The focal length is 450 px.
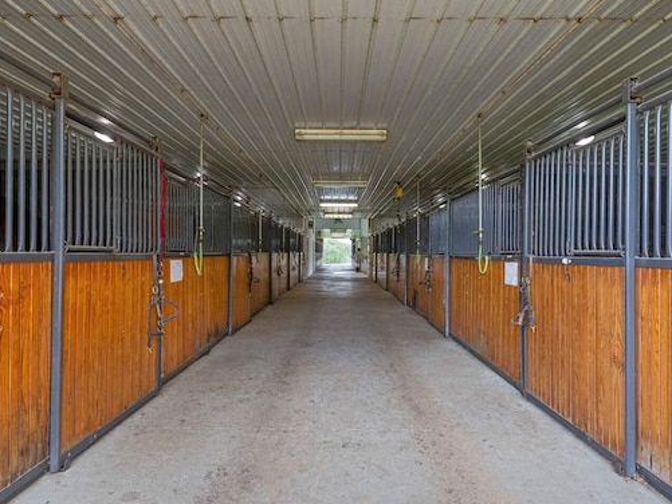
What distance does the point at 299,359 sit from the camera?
4861mm

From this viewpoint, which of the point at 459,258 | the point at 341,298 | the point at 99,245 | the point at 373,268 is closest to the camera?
the point at 99,245

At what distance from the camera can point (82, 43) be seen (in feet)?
11.3

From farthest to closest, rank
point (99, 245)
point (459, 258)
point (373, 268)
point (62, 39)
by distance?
point (373, 268) → point (459, 258) → point (62, 39) → point (99, 245)

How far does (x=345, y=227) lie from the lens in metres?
24.7

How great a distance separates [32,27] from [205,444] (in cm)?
312

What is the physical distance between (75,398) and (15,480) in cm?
48

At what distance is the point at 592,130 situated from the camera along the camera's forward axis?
269 centimetres

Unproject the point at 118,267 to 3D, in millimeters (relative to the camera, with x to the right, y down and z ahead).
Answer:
(-1469, 105, 3031)

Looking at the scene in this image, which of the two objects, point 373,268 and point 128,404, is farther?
point 373,268

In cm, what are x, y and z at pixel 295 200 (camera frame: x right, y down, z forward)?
(-121, -155, 1345)

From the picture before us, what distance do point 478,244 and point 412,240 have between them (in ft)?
14.3

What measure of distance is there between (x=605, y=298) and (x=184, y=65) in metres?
3.64

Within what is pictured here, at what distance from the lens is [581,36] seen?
3.31 meters

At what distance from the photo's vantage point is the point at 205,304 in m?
5.20

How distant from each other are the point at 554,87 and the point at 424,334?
3545 millimetres

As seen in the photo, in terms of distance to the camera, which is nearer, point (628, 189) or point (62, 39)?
point (628, 189)

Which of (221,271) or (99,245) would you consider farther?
(221,271)

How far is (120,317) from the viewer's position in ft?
10.0

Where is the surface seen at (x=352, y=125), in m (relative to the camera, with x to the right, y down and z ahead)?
(0.20, -1.58, 5.56)

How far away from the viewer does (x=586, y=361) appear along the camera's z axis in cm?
272

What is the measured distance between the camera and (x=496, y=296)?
4302mm

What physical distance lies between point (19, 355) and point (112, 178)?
1306 mm
